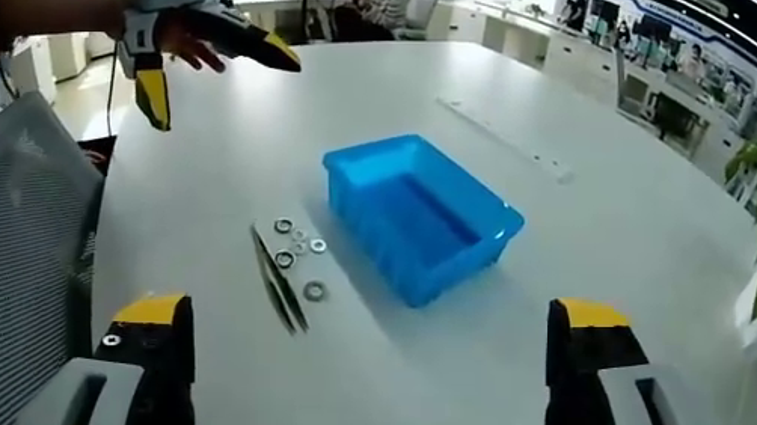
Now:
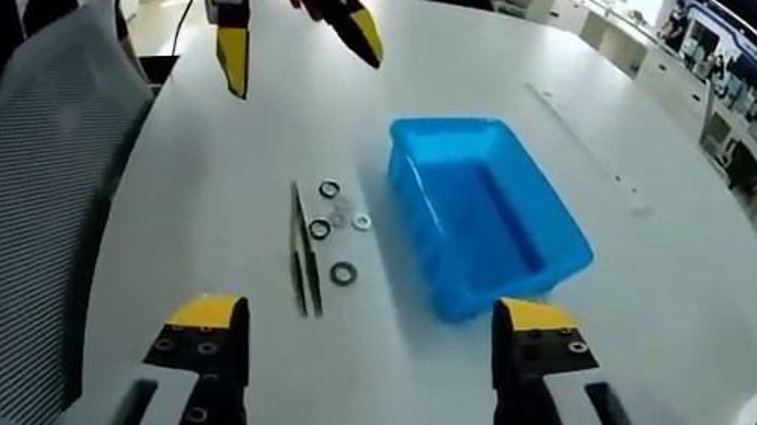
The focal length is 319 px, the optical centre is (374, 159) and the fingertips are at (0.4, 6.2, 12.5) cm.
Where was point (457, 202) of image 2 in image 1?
[395, 210]
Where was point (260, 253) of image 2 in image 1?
[237, 287]
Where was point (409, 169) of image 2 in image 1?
[347, 192]
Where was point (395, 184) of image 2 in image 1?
[338, 209]
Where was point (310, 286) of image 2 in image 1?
[291, 307]
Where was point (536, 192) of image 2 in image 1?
[459, 184]
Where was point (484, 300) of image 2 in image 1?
[439, 280]
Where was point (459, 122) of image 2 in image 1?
[381, 144]
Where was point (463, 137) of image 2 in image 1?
[388, 156]
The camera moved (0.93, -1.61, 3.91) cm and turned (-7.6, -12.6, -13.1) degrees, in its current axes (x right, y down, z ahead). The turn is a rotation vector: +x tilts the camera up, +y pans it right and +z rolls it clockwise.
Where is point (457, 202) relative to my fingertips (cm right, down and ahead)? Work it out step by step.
Match in image 1: (395, 210)
Lens distortion: small
With the camera's turn undone = (395, 210) rotated by (7.6, 12.6, 13.1) degrees = (459, 180)
Shift in y = 180 - 202 = -22 px
Pixels from centre = 180 - 159 = 21 px
Depth = (focal length * move down - pixels from centre * move ahead) / shift = (319 * (-1.61) - 21 * 3.91) / (-22) = (-513.59 - 82.11) / (-22) = -595.7 / (-22) = 27.1 cm
Right of the camera ≈ 7.3 cm
Down from the camera ≈ 3.8 cm
Offset = (right, down, depth) - fingertips = (7.3, 3.8, 27.1) - (0.4, 6.2, 12.5) = (6.9, -2.4, 14.6) cm
Between the fingers? no
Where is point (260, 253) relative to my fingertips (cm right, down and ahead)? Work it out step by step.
Match in image 1: (237, 287)
Lens distortion: too large to triangulate
Depth by eye ≈ 21.6 cm
Right of the camera ≈ -8.4 cm
Down from the camera ≈ 7.0 cm
Offset = (right, down, depth) - fingertips = (-8.4, 7.0, 21.6) - (0.4, 6.2, 12.5) = (-8.8, 0.8, 9.1) cm
Between the fingers? no
